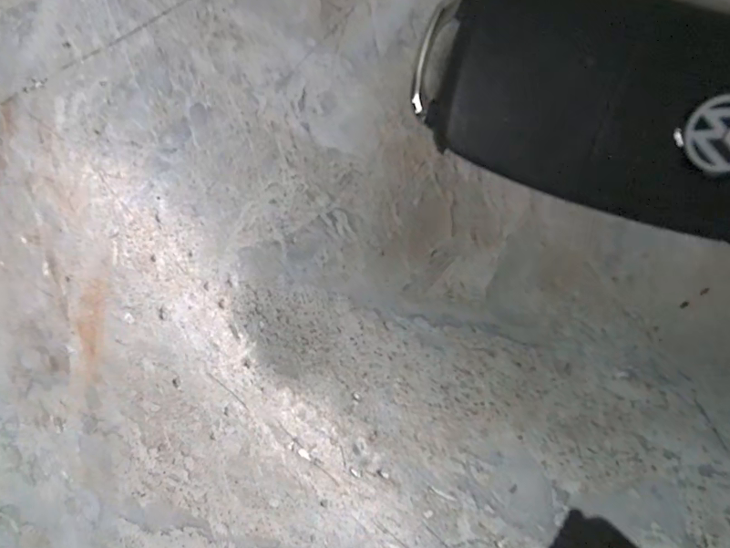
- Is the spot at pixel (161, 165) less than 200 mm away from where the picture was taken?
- Yes
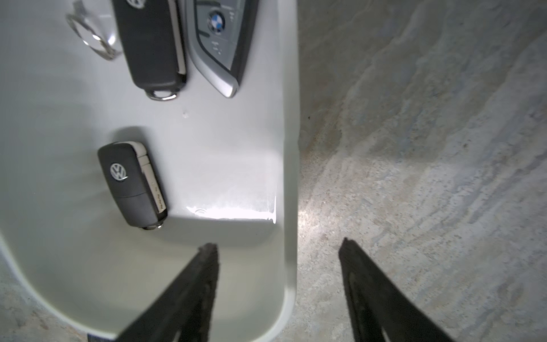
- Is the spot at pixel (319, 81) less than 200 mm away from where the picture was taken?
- Yes
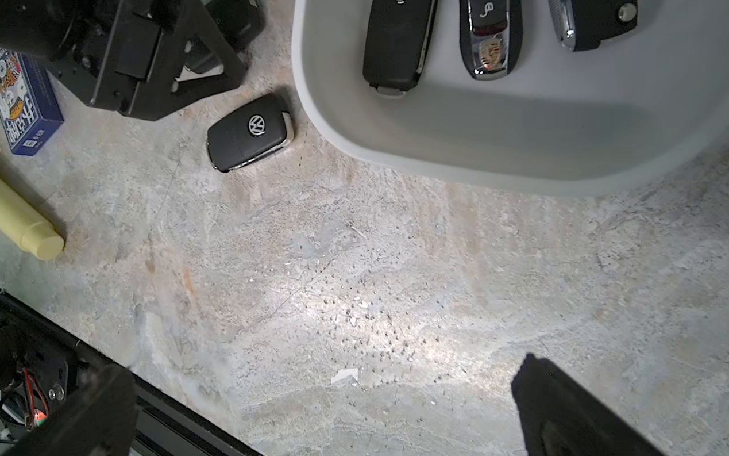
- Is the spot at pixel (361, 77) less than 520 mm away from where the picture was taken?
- Yes
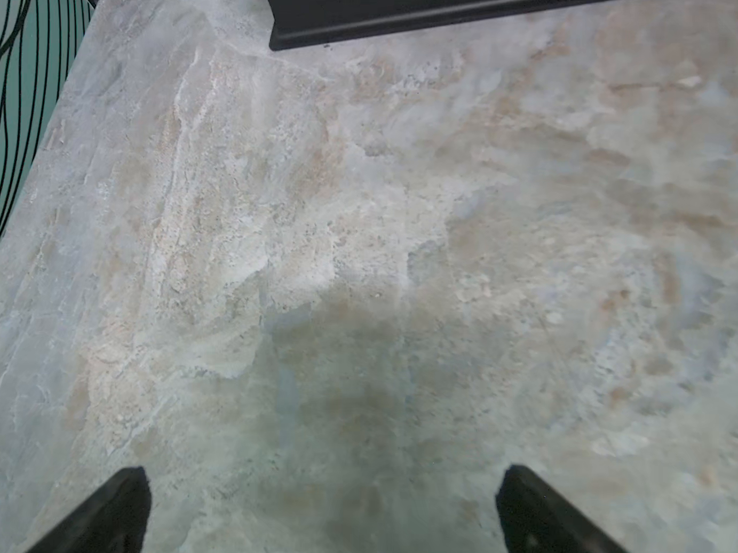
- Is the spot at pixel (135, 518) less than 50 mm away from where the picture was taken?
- No
